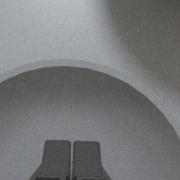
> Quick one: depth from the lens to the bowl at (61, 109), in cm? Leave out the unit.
14.8
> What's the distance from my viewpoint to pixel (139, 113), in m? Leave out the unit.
0.140
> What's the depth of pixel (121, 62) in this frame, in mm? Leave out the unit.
160
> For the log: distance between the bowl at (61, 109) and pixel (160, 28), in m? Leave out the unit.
0.062
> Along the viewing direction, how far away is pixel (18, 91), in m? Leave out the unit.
0.140
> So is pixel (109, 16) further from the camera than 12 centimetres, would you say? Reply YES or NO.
YES
